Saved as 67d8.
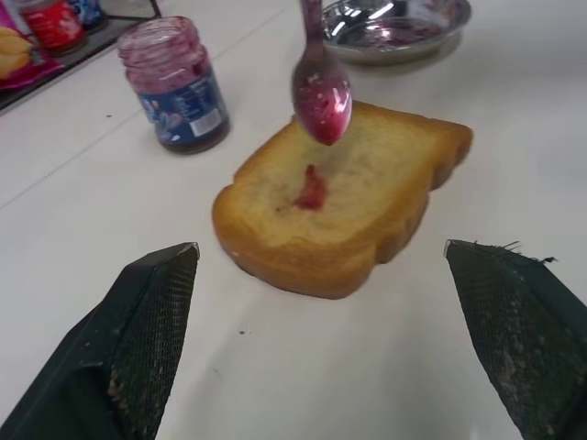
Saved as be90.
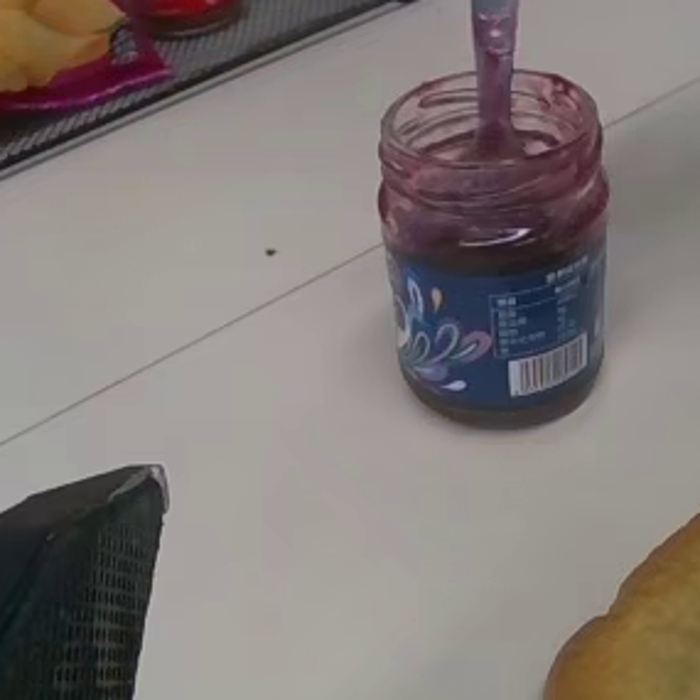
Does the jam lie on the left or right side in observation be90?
Right
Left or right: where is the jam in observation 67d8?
Left
